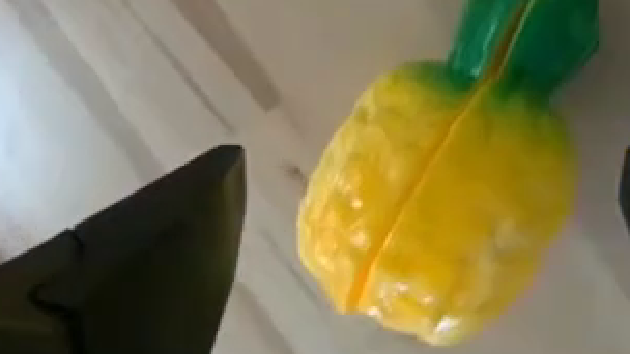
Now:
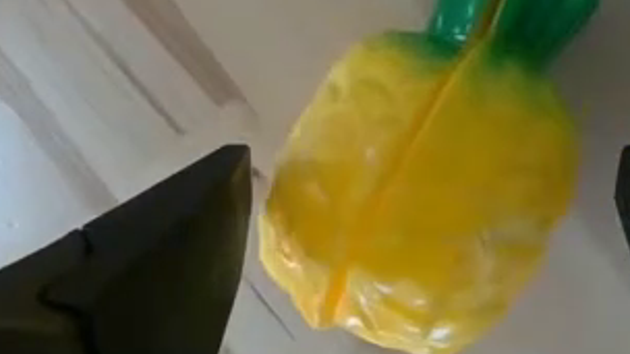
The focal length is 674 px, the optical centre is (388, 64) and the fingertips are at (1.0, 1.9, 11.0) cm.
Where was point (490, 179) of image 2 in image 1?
[494, 198]
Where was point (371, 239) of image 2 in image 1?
[392, 243]
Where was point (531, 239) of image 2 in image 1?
[528, 250]
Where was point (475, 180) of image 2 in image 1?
[481, 199]
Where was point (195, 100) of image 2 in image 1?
[244, 103]
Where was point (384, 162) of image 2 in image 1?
[404, 179]
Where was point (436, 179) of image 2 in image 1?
[448, 196]
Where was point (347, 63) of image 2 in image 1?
[374, 90]
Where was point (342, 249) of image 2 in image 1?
[368, 250]
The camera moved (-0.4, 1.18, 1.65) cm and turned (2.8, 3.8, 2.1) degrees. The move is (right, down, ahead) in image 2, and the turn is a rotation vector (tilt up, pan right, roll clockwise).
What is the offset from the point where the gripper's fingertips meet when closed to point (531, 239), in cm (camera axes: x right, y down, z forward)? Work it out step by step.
In image 1: (528, 250)
Lens distortion: small
With the camera's turn undone = (528, 250) rotated by (-2.8, -3.8, -2.1) degrees = (491, 279)
Parallax in x = 491 - 531 = -40 px
Pixels from centre = 491 - 388 = 103 px
Depth = (focal length × move right - pixels from centre × move ahead) / parallax = (674 × (-0.4) - 103 × 1.65) / (-40) = (-269.6 - 169.95) / (-40) = -439.55 / (-40) = 11.0 cm
Right of the camera = (x - centre x) × depth / focal length = (531 - 388) × 11.0 / 674 = 2.3 cm
Down from the camera = (y - centre y) × depth / focal length = (239 - 64) × 11.0 / 674 = 2.9 cm
Offset = (right, down, depth) - fingertips = (2.3, 2.9, 11.0) - (1.0, 1.9, 11.0) = (1.3, 1.0, 0.0) cm
Would closing now pinch that exact spot? yes
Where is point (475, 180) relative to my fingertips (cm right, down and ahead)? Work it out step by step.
In image 1: (481, 199)
Lens distortion: small
With the camera's turn undone = (481, 199) rotated by (-2.8, -3.8, -2.1) degrees = (442, 230)
Parallax in y = 230 - 180 = 50 px
Pixels from centre = 230 - 64 = 166 px
Depth = (focal length × move down - pixels from centre × move ahead) / parallax = (674 × 1.18 - 166 × 1.65) / 50 = (795.32 - 273.9) / 50 = 521.42 / 50 = 10.4 cm
Right of the camera = (x - centre x) × depth / focal length = (475 - 388) × 10.4 / 674 = 1.3 cm
Down from the camera = (y - centre y) × depth / focal length = (180 - 64) × 10.4 / 674 = 1.8 cm
Offset = (right, down, depth) - fingertips = (1.3, 1.8, 10.4) - (1.0, 1.9, 11.0) = (0.3, -0.1, -0.6) cm
Would closing now pinch that exact spot? yes
